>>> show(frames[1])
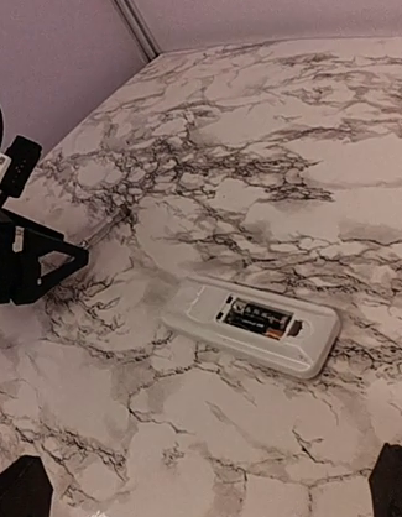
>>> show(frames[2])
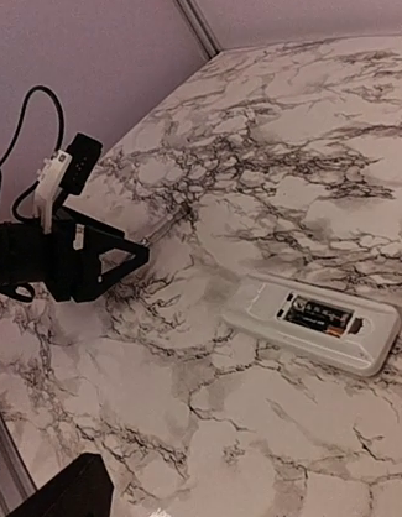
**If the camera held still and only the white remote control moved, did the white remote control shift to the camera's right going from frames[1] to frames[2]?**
yes

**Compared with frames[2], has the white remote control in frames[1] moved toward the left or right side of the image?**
left

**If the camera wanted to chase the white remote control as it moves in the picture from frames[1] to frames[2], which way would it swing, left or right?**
right

